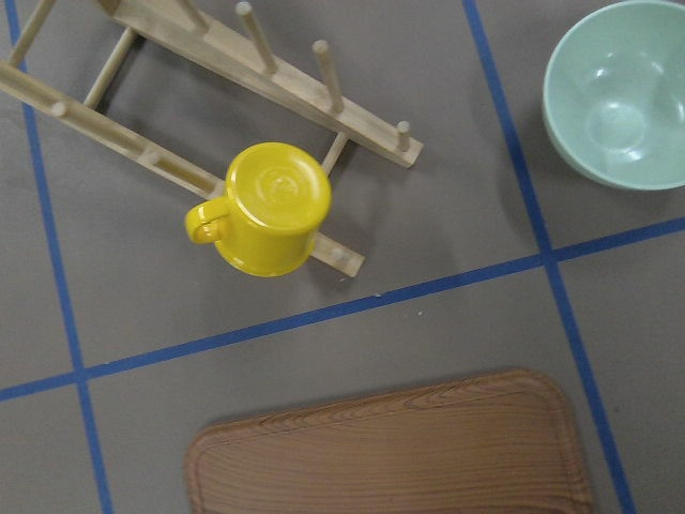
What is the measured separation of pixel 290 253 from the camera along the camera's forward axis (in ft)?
1.08

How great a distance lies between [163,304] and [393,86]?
0.27m

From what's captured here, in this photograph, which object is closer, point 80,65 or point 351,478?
point 351,478

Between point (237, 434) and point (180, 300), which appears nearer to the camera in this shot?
point (237, 434)

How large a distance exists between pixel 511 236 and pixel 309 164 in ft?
0.57

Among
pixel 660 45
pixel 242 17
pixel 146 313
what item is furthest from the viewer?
pixel 146 313

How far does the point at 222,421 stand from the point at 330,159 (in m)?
0.23

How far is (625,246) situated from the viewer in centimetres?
38.0

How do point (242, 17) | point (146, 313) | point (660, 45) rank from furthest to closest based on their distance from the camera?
point (146, 313)
point (660, 45)
point (242, 17)

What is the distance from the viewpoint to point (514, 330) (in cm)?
38.5

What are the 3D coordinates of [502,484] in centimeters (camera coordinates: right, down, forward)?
(11.7, 16.5, 36.3)

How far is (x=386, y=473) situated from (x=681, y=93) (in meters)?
0.36

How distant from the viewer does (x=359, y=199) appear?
40.8 centimetres

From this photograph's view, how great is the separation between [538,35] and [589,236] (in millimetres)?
166

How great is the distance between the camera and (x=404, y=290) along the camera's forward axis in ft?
1.30

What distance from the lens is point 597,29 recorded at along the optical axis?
348mm

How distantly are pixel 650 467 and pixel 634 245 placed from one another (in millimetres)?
165

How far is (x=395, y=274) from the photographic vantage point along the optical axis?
40.0 cm

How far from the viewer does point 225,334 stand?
0.41 m

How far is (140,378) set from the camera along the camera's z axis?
417 millimetres

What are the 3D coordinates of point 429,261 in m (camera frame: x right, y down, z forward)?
(0.070, 0.002, 0.397)

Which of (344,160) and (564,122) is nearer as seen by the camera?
(564,122)

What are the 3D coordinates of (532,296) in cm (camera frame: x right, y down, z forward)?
(14.7, 2.9, 38.6)
